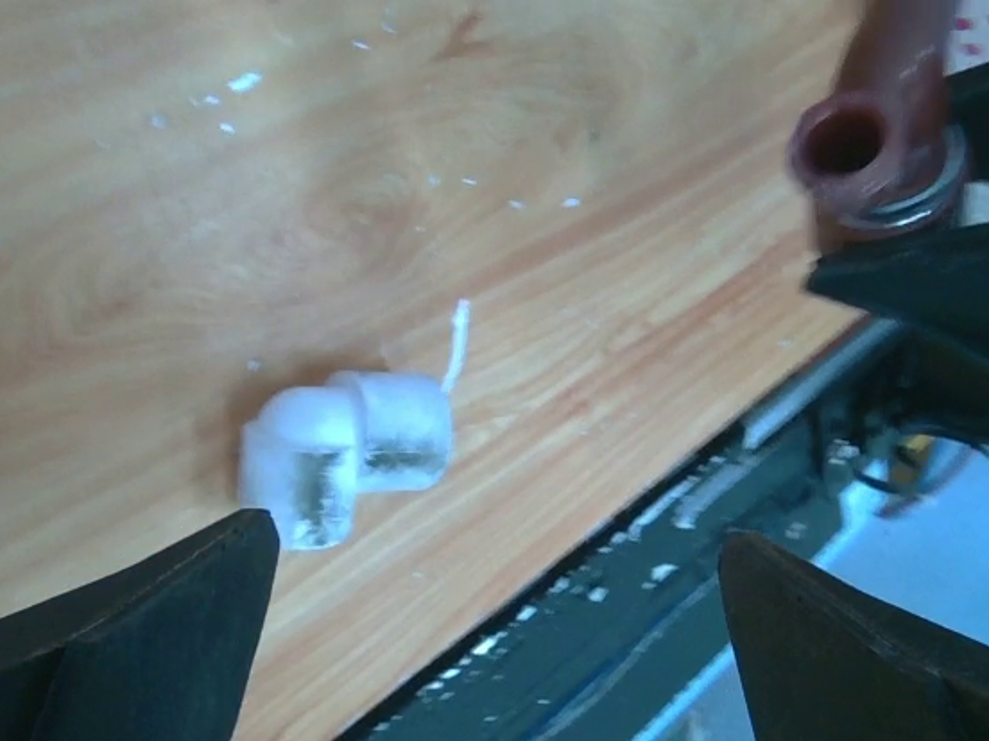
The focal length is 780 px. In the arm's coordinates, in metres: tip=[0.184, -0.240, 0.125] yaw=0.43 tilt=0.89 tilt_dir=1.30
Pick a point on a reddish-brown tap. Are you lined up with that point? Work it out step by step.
Reddish-brown tap: pixel (877, 147)
Where the gripper would land if it went straight down: (311, 446)
Gap right in the image ≈ 0.071 m
Gap up in the image ≈ 0.074 m
Image right, in the arm's axes = (cos(yaw), sin(yaw)) = (cos(0.43), sin(0.43)) = (0.909, 0.417)
Image up, in the arm's axes = (-sin(yaw), cos(yaw)) = (-0.417, 0.909)
Move = gap right × image right + gap up × image up = 0.071 × (0.909, 0.417) + 0.074 × (-0.417, 0.909) = (0.034, 0.097) m
Goal = tip + move = (0.184, -0.240) + (0.034, 0.097) = (0.218, -0.143) m
Distance to move = √(0.034² + 0.097²) = 0.103 m
Lined up (within 0.02 m)? 0.103 ≥ 0.02, so no
